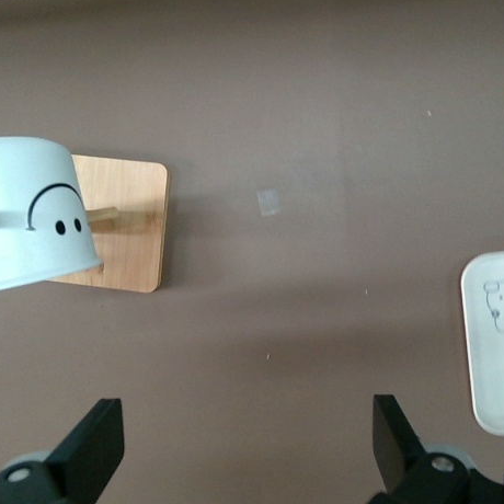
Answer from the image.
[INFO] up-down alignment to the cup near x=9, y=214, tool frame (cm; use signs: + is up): 7.3
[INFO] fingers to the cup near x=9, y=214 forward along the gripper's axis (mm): 88
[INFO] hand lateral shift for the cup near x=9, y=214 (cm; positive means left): 14.6
